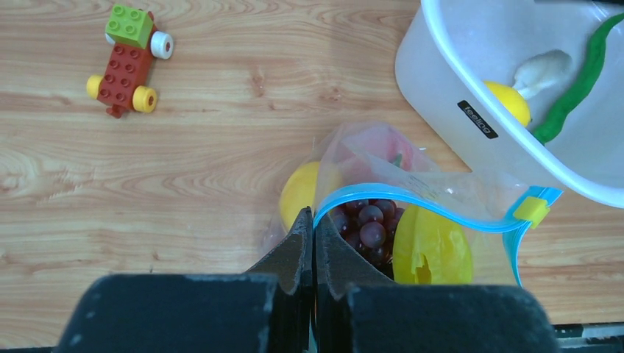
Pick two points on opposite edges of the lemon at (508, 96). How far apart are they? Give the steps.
Real size ≈ 5.6 cm
Edge pixels: (495, 82), (530, 120)
Size in the image = sqrt((530 - 495)^2 + (120 - 82)^2) = 52 px
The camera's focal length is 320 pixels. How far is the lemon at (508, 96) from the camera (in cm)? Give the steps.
Distance = focal length * real size / size in the image = 320 * 5.6 / 52 = 34.5 cm
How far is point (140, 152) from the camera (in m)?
0.346
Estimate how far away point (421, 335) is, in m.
0.032
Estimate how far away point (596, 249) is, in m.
0.393
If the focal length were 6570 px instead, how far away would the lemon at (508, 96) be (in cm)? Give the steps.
Distance = focal length * real size / size in the image = 6570 * 5.6 / 52 = 707.5 cm
